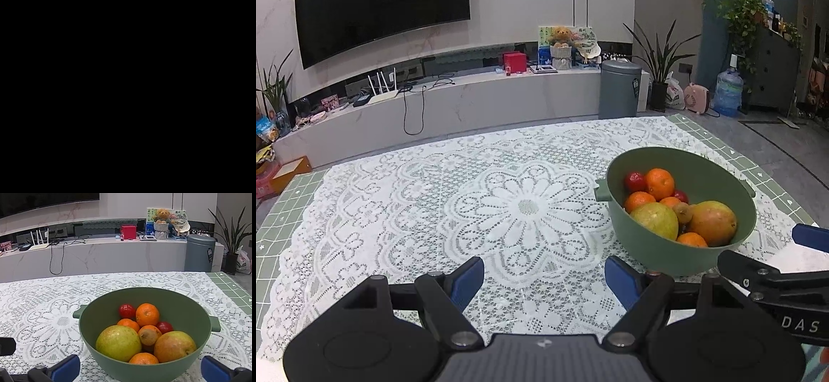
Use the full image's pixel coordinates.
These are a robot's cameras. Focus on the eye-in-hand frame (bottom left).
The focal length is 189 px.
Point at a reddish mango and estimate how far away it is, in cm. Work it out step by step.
Position in the image: (174, 345)
Edge pixels: (153, 353), (191, 338)
Apparent size = sqrt((191 - 153)**2 + (353 - 338)**2) = 41 px
Actual size ~ 6.0 cm
Distance from the camera = focal length * actual size / apparent size = 189 * 6.0 / 41 = 27.7 cm
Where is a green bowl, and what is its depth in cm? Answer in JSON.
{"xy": [184, 303], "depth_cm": 33.0}
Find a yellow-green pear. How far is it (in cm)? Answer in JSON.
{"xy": [118, 343], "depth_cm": 26.4}
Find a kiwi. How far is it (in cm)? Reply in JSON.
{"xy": [147, 337], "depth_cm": 28.3}
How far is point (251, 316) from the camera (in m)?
0.421
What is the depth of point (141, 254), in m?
1.619
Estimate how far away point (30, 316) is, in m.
0.406
